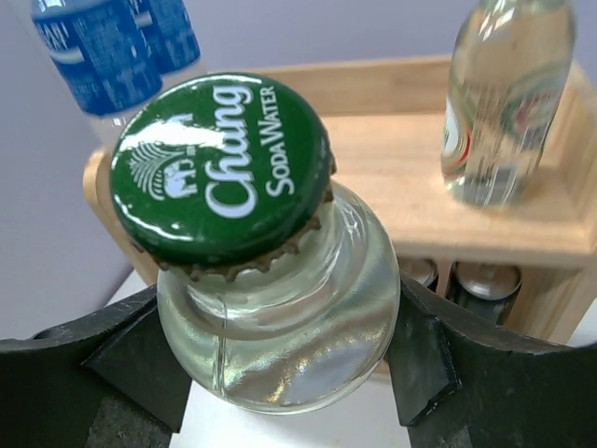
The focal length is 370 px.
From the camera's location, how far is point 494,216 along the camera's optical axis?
264 millimetres

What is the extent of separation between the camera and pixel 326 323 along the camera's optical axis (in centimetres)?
9.1

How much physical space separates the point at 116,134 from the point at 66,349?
0.870 feet

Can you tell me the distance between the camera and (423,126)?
14.30 inches

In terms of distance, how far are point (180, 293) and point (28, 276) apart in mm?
755

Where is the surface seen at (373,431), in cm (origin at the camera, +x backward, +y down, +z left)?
(-55.9, 32.2, -10.4)

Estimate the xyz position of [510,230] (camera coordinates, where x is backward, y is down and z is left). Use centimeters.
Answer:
(-25.2, 0.6, -14.2)

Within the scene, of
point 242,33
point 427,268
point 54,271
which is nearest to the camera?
point 427,268

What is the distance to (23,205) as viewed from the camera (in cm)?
64.7

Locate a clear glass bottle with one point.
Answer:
(281, 318)

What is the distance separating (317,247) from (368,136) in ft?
1.00

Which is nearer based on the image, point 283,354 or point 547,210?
point 283,354

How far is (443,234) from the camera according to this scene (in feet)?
0.85

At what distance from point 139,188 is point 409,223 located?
23.5 centimetres

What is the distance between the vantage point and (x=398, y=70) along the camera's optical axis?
0.36 m

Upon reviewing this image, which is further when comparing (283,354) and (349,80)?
(349,80)

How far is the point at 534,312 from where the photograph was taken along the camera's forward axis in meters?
0.31

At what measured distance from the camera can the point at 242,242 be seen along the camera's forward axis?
5.9 cm
